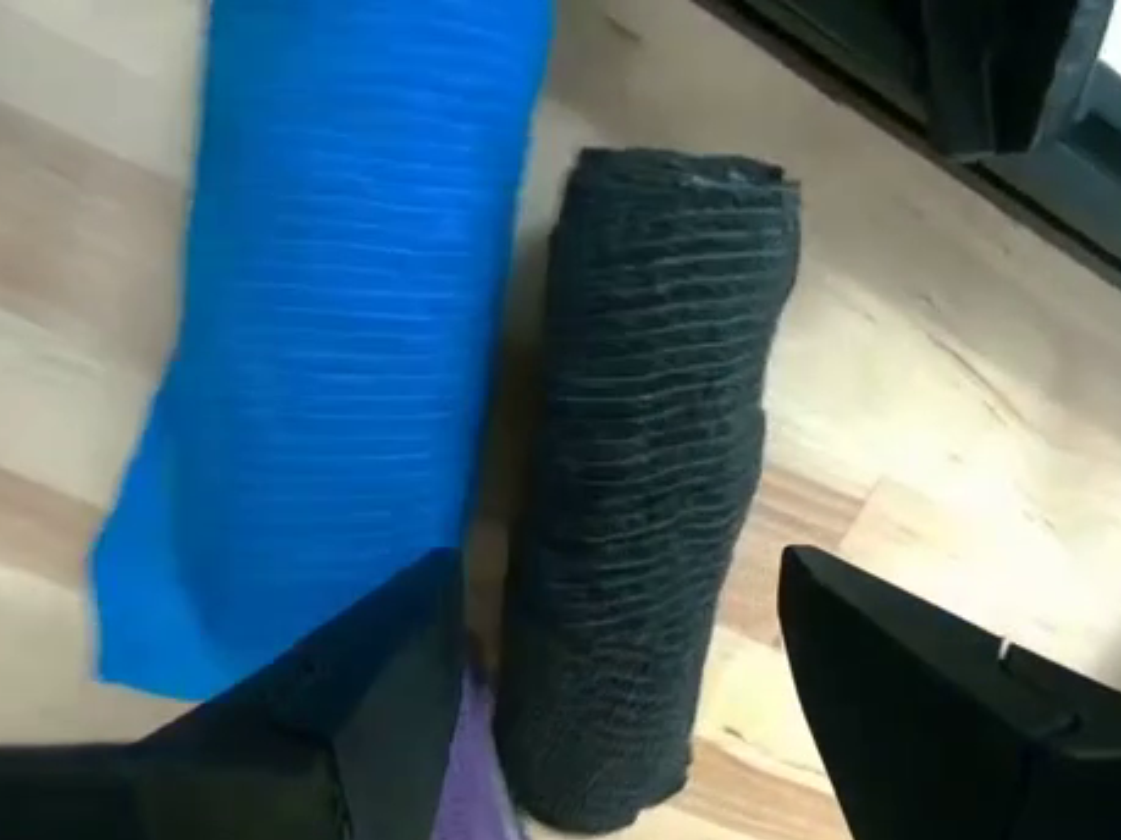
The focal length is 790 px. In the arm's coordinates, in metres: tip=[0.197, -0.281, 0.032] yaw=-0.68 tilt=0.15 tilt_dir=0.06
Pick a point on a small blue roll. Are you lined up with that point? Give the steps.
Small blue roll: pixel (355, 318)
Spot straight below the gripper: (637, 575)
Gap right in the picture ~ -0.036 m
Gap up in the picture ~ 0.035 m
Picture right, in the arm's axes = (cos(yaw), sin(yaw)) = (cos(-0.68), sin(-0.68)) = (0.778, -0.629)
Picture up, in the arm's axes = (-sin(yaw), cos(yaw)) = (0.629, 0.778)
Move = gap right * picture right + gap up * picture up = -0.036 * (0.778, -0.629) + 0.035 * (0.629, 0.778) = (-0.006, 0.050) m
Target = tip + move = (0.197, -0.281) + (-0.006, 0.050) = (0.191, -0.231) m
Length of the move = sqrt((-0.006)**2 + 0.050**2) = 0.050 m
Lined up (within 0.02 m)? 0.050 >= 0.02, so no
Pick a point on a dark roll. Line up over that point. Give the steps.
Dark roll: pixel (643, 465)
Spot straight below the gripper: (637, 575)
Gap right in the picture ~ 0.000 m
Gap up in the picture ~ 0.016 m
Picture right, in the arm's axes = (cos(yaw), sin(yaw)) = (cos(-0.68), sin(-0.68)) = (0.778, -0.629)
Picture up, in the arm's axes = (-sin(yaw), cos(yaw)) = (0.629, 0.778)
Move = gap right * picture right + gap up * picture up = 0.000 * (0.778, -0.629) + 0.016 * (0.629, 0.778) = (0.010, 0.012) m
Target = tip + move = (0.197, -0.281) + (0.010, 0.012) = (0.207, -0.269) m
Length of the move = sqrt(0.010**2 + 0.012**2) = 0.016 m
Lined up before the move (within 0.02 m)? 0.016 < 0.02, so yes
